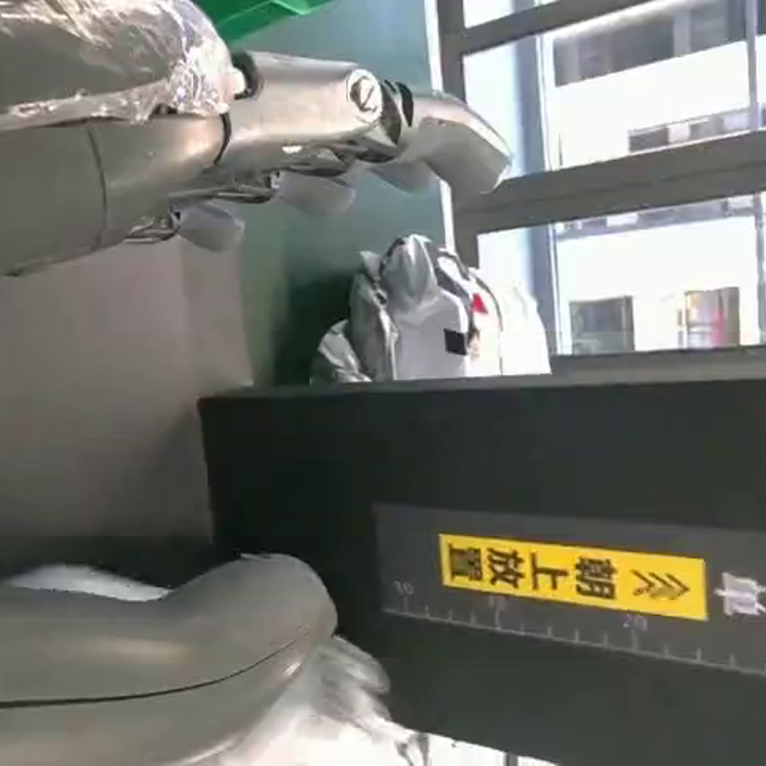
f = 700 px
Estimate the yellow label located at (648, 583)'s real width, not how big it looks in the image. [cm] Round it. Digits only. 2
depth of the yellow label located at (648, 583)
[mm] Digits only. 238
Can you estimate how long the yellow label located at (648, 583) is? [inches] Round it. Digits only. 4
